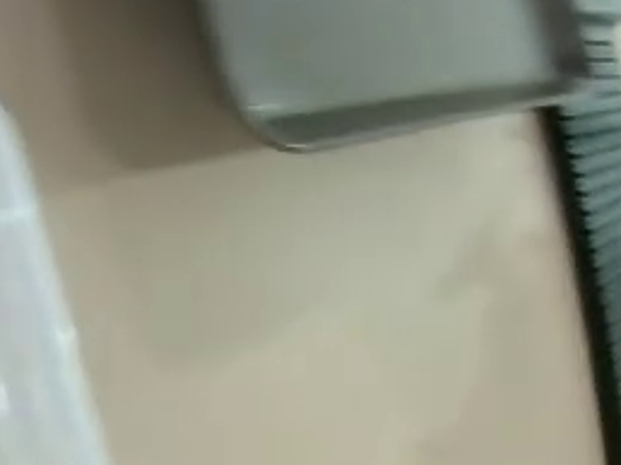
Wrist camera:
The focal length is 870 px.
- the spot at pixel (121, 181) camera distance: 0.392 m
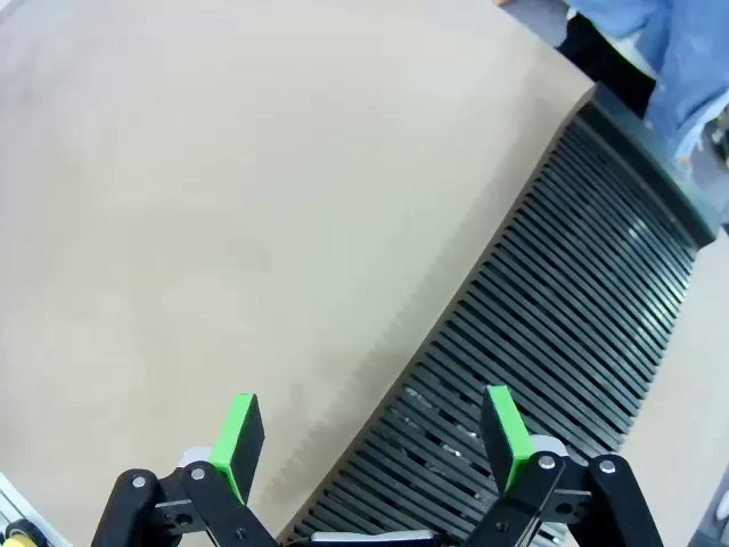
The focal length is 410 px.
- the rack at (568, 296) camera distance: 0.262 m
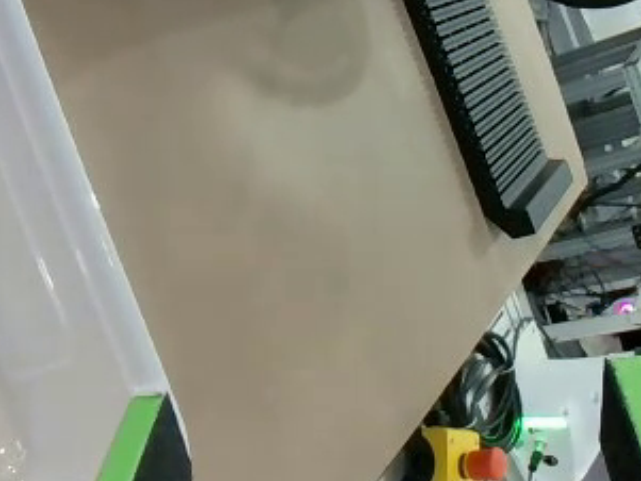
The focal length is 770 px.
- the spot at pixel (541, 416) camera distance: 0.997 m
